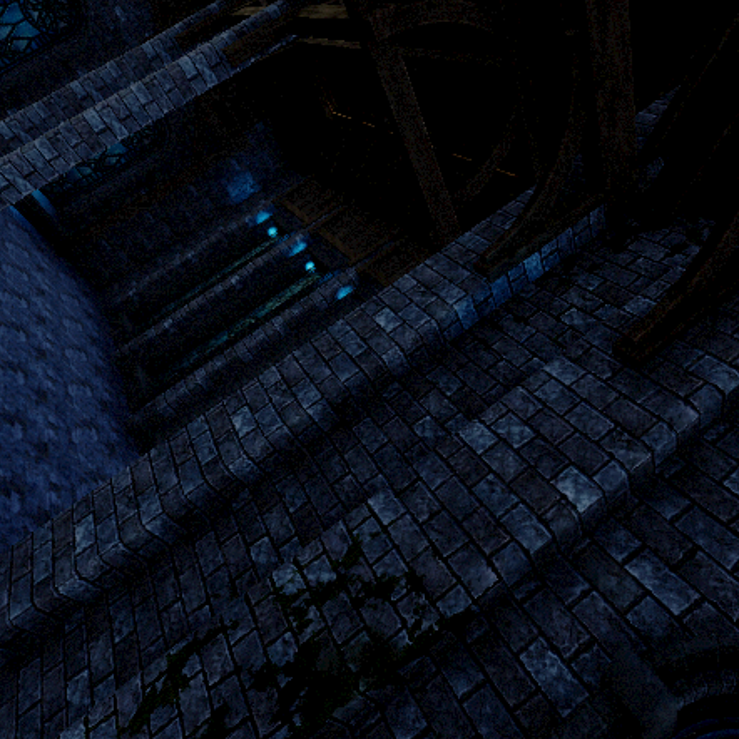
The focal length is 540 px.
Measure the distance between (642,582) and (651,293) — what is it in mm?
2017

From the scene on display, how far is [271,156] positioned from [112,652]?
1620 centimetres

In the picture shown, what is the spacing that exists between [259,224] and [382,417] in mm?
13400

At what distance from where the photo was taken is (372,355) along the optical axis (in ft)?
14.6

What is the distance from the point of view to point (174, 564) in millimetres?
4187

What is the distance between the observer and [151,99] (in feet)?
29.1

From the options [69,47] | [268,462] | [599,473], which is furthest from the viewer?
[69,47]

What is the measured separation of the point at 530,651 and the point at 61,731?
3.13m

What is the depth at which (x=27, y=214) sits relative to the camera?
1568 centimetres

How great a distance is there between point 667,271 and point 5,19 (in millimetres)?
16508

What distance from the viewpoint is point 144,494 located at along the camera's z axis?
4.45 m

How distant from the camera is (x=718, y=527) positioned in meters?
2.69

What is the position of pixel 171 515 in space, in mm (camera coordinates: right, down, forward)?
(-1499, 1140, 4234)

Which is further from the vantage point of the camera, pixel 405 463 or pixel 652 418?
pixel 405 463

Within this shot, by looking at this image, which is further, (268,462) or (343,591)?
(268,462)

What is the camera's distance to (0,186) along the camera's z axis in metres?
8.62

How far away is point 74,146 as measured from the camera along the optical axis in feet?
28.8

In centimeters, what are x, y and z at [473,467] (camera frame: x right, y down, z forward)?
(67, 62, 328)

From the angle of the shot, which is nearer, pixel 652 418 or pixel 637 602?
pixel 637 602

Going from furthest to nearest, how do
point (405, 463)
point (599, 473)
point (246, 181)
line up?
1. point (246, 181)
2. point (405, 463)
3. point (599, 473)

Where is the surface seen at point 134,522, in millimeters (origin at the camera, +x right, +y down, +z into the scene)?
(-1781, 1192, 4260)

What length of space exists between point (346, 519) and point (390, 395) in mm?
1323

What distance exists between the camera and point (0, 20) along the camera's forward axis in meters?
14.0
